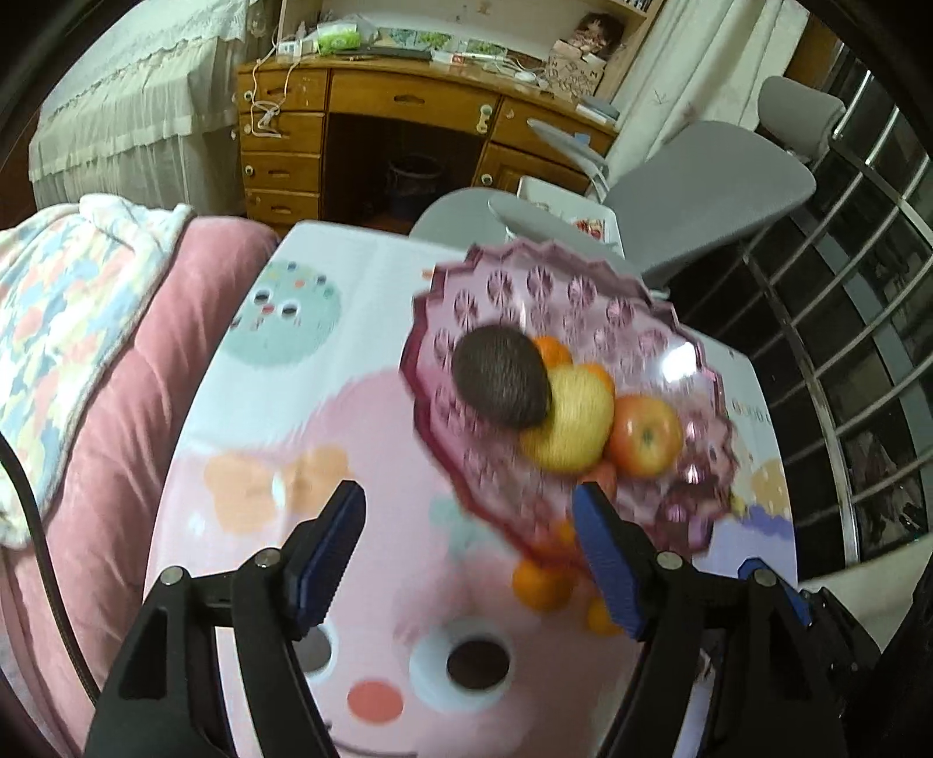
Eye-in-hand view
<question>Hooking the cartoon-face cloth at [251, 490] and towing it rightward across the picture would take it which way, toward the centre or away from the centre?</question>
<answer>toward the centre</answer>
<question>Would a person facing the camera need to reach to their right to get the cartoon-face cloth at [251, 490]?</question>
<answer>yes</answer>
